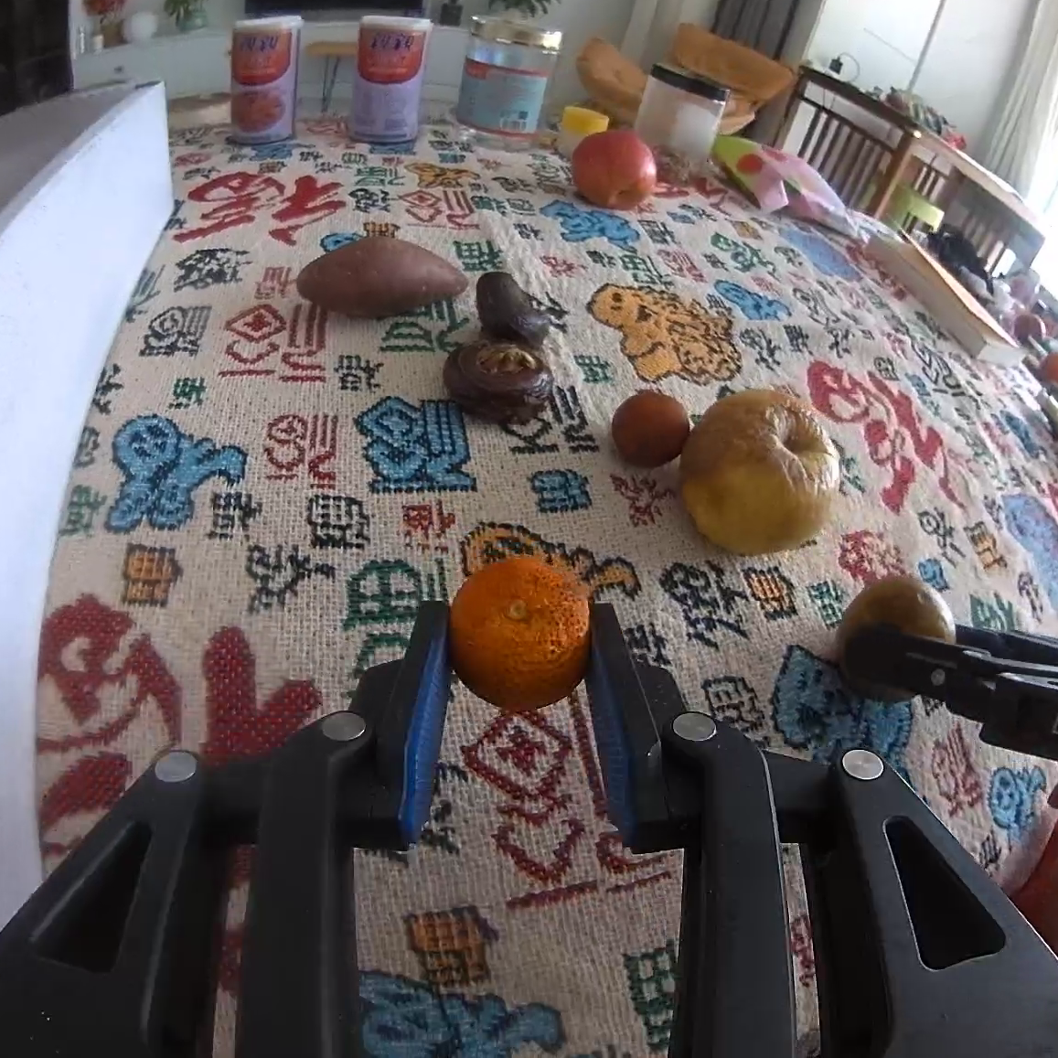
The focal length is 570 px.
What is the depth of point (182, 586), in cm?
16.1
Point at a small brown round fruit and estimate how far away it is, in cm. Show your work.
Location: (648, 430)
Edge pixels: (631, 466), (667, 394)
Size in pixels = √((667 − 631)² + (466 − 394)²) = 80 px
Real size ≈ 3.3 cm
Depth = focal length × real size ÷ size in pixels = 570 × 3.3 ÷ 80 = 23.5 cm
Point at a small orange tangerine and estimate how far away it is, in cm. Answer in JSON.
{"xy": [520, 633], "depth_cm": 9.6}
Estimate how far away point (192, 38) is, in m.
1.71
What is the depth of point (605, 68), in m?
1.67
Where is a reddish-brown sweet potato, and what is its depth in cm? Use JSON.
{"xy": [381, 283], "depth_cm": 24.5}
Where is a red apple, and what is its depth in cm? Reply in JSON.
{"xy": [614, 167], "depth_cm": 37.6}
